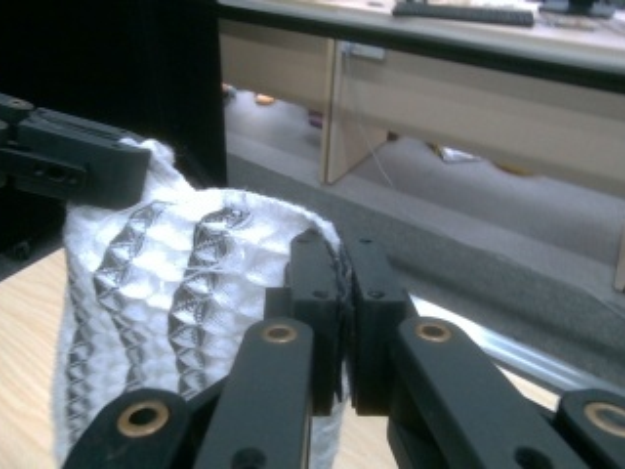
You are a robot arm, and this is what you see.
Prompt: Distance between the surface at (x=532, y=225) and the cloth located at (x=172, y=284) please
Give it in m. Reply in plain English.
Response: The distance separating the surface at (x=532, y=225) and the cloth located at (x=172, y=284) is roughly 1.85 m.

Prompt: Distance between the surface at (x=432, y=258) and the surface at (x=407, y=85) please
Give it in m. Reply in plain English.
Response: The distance separating the surface at (x=432, y=258) and the surface at (x=407, y=85) is roughly 0.62 m.

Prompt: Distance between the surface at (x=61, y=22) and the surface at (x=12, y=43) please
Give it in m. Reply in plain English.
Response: The distance separating the surface at (x=61, y=22) and the surface at (x=12, y=43) is roughly 0.14 m.

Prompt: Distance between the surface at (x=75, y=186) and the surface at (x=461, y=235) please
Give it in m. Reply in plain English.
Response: The distance separating the surface at (x=75, y=186) and the surface at (x=461, y=235) is roughly 1.67 m.

